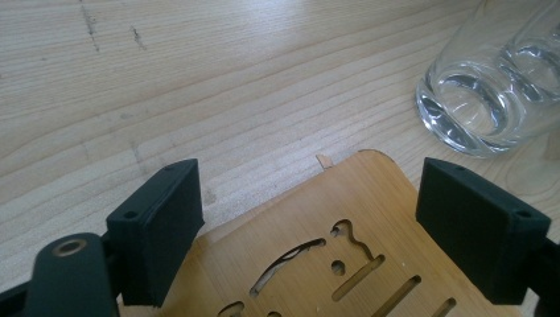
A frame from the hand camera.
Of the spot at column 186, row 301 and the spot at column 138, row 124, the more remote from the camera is the spot at column 138, row 124.
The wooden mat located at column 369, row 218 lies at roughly 0.126 m from the camera.
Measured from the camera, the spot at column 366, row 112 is 0.163 m away.
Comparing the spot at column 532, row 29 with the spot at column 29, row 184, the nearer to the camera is the spot at column 29, row 184.
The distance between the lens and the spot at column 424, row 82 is 0.170 m.
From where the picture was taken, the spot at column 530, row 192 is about 0.160 m away.
